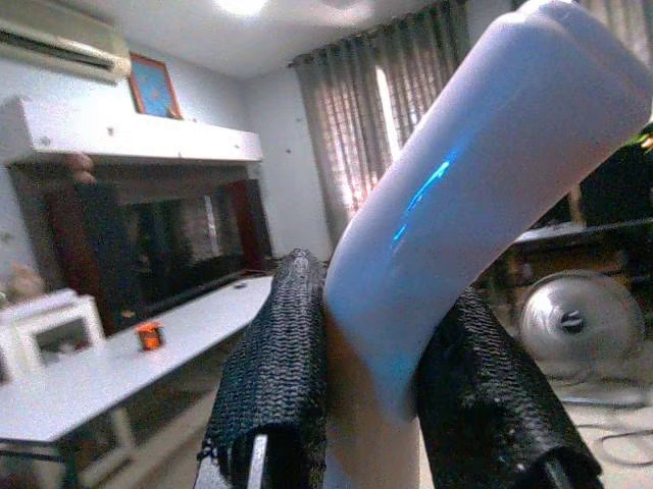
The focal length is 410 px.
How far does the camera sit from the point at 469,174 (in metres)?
0.061

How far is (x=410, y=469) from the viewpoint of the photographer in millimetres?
87

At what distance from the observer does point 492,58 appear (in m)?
0.061

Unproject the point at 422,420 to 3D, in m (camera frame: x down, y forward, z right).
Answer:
(0.030, 0.069, 0.016)

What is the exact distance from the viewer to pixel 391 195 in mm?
67

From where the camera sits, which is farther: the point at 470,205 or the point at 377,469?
the point at 377,469

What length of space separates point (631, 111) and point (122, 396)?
107.6 centimetres

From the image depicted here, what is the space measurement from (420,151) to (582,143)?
23 mm

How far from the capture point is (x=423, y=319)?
0.068 metres

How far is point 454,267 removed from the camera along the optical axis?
2.55 inches

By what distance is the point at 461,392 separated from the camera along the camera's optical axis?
6.0cm

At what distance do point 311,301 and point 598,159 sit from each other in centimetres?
5.2

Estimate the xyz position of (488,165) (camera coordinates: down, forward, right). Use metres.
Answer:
(-0.011, 0.061, 0.024)

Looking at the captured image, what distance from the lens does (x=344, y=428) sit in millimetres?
79

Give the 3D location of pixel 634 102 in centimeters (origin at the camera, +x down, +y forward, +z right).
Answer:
(-2.1, 6.1, 4.5)

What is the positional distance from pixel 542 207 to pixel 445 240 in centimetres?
1.7

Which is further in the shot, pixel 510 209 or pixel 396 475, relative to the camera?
pixel 396 475

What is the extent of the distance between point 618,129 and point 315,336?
5.6 cm

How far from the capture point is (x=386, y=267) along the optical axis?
6.6cm

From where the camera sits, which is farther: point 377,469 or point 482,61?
point 377,469
